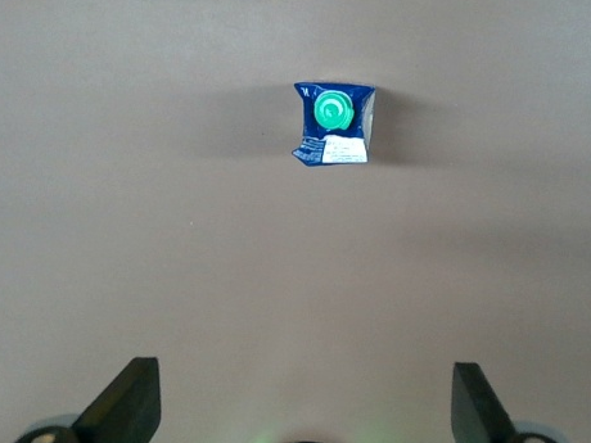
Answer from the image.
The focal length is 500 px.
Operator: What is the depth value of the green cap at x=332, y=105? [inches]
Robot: 16.6 inches
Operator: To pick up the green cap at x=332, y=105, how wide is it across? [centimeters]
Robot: 3.3 centimeters
